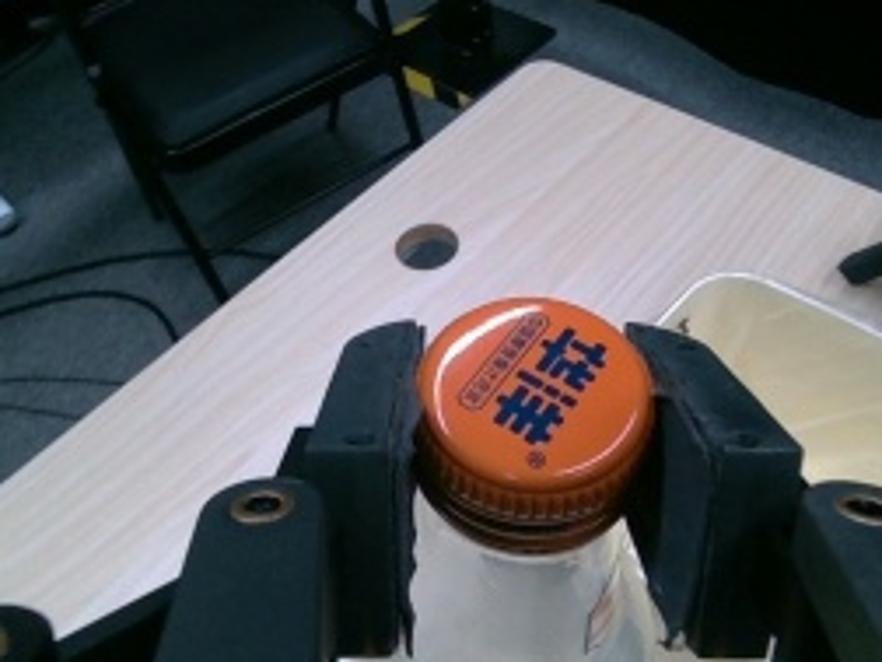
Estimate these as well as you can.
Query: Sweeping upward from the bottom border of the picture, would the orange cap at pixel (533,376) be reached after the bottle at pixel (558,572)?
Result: Yes
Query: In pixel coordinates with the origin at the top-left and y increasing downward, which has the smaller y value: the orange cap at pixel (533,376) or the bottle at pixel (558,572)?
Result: The orange cap
